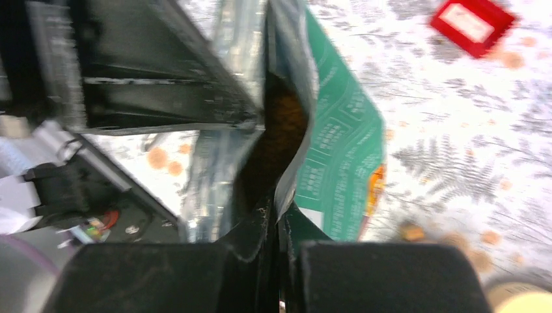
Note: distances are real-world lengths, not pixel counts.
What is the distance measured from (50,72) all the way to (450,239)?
19.39 inches

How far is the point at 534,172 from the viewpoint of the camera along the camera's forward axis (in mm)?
413

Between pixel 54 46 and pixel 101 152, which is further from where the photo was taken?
pixel 101 152

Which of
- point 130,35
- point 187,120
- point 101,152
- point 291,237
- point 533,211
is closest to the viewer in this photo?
point 291,237

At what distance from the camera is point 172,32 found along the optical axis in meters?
0.113

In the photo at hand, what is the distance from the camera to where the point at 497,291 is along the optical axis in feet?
1.315

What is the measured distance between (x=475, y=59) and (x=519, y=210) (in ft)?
0.782

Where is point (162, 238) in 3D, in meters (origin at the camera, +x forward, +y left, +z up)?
(0.487, 0.202, -0.138)

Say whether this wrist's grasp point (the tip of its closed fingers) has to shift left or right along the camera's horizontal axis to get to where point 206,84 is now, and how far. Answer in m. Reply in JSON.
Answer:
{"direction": "left", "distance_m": 0.033}

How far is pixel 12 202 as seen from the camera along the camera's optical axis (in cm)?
34.0

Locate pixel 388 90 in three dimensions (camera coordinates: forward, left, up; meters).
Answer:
(0.454, -0.178, 0.111)

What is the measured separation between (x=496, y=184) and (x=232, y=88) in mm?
457

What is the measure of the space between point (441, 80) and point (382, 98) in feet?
0.309

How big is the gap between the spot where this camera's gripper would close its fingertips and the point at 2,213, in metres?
0.379

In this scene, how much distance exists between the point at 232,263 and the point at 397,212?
448 millimetres

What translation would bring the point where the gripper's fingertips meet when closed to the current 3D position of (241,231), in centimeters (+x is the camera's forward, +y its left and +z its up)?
(-6.2, 1.1, -0.4)

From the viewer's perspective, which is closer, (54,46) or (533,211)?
(54,46)

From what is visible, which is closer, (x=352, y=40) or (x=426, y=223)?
(x=426, y=223)

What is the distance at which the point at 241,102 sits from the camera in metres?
0.138

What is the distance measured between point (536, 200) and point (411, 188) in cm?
17.4

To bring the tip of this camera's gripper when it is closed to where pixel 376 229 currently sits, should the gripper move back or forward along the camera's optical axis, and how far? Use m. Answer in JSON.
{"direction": "forward", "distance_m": 0.289}

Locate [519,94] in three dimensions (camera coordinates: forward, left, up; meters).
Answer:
(0.425, -0.368, 0.099)

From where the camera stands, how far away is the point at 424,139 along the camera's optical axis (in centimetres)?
43.9

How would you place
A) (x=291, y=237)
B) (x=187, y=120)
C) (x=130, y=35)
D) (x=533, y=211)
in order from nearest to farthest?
(x=291, y=237) < (x=130, y=35) < (x=187, y=120) < (x=533, y=211)

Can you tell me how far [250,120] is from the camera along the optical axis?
143 millimetres

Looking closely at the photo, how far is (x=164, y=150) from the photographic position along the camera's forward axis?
0.503 metres

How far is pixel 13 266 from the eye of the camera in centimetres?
52.9
